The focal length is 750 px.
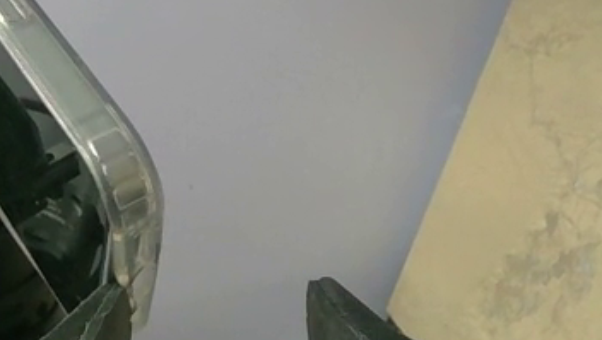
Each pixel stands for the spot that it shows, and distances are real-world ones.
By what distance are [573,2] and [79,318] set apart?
584 mm

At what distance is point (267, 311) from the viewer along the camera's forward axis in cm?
76.7

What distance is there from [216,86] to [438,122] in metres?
0.22

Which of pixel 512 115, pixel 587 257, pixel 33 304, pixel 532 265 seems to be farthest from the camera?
pixel 512 115

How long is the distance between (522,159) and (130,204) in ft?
1.70

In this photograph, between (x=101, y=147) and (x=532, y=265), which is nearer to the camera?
(x=101, y=147)

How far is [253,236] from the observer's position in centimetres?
74.1

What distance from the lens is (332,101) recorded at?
2.360ft

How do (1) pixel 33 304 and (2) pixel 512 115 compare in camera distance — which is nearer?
(1) pixel 33 304

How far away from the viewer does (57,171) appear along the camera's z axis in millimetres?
218

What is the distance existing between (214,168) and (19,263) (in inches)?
18.10

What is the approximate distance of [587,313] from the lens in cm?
50.7

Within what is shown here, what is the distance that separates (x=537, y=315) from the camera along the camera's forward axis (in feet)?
1.80

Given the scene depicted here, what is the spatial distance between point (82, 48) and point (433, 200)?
1.191 ft

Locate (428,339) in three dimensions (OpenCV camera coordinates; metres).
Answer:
(0.110, 0.148, 0.678)

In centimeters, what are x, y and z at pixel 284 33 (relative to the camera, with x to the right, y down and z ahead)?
(-1.6, -12.8, 69.1)

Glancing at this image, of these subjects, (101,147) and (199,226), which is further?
(199,226)

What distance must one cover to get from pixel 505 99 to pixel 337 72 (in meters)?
0.15

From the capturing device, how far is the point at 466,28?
72.7cm

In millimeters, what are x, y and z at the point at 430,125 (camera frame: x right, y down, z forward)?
(126, -45, 748)

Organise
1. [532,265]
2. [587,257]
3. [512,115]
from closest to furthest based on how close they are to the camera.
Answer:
1. [587,257]
2. [532,265]
3. [512,115]

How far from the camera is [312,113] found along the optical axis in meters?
0.72

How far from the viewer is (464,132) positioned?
0.72 metres
